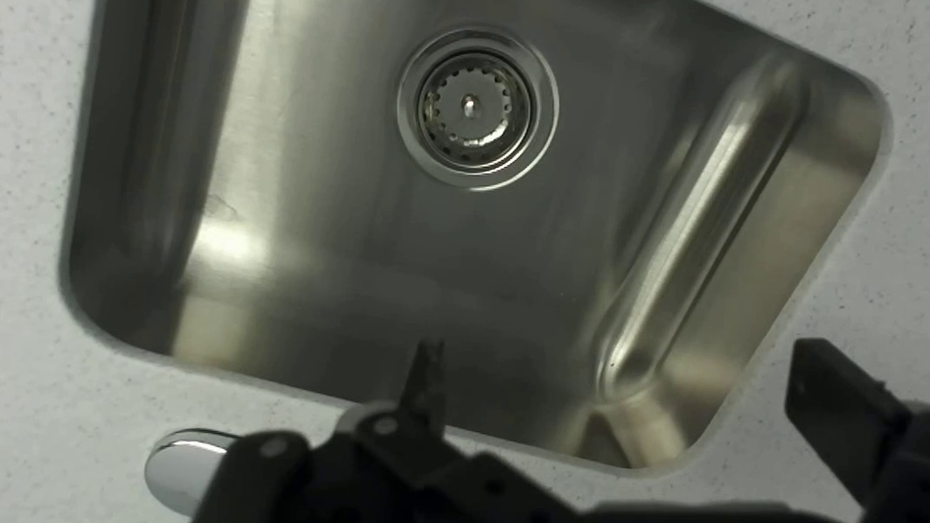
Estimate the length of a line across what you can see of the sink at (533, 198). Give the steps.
Actual span ≈ 39.0 cm
Edges: (85, 88), (816, 268)
Span in pixels = sqrt((816 - 85)^2 + (268 - 88)^2) = 753 px
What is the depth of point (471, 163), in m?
0.487
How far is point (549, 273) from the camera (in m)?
0.522
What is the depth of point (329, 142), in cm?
46.6
